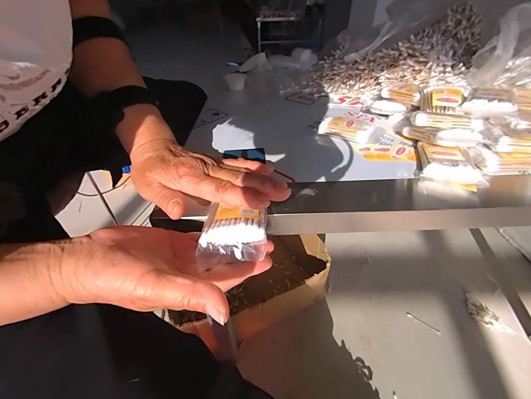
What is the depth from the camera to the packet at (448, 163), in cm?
31.1
